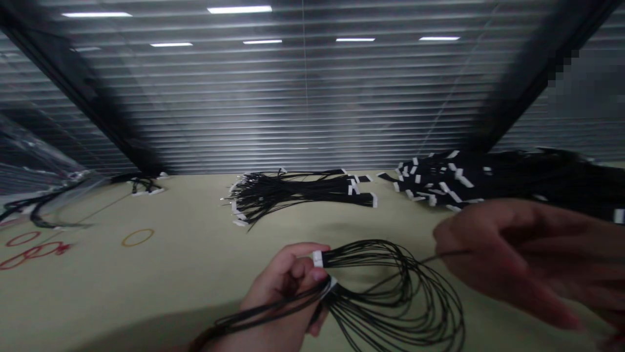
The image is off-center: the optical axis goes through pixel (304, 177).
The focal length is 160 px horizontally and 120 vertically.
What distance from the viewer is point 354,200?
35.7 cm

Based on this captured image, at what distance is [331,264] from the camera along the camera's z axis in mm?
153

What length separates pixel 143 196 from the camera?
1.303 feet

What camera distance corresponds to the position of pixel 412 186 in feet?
1.24

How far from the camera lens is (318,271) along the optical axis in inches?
5.59

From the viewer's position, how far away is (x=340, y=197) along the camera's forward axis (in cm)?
36.5

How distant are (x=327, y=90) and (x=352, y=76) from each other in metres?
0.10

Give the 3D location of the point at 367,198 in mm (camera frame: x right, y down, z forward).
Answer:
(147, 64, 360)

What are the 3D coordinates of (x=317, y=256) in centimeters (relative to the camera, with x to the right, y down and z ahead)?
(1.3, 10.4, 15.3)

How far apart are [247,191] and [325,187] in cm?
19.8

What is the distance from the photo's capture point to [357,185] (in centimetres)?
41.7

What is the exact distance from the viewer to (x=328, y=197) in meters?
0.37

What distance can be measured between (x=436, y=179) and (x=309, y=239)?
1.141ft

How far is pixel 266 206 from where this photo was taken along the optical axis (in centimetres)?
34.7

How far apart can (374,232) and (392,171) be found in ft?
0.96

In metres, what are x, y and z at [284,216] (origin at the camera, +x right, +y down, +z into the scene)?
(-0.041, 0.107, 0.320)
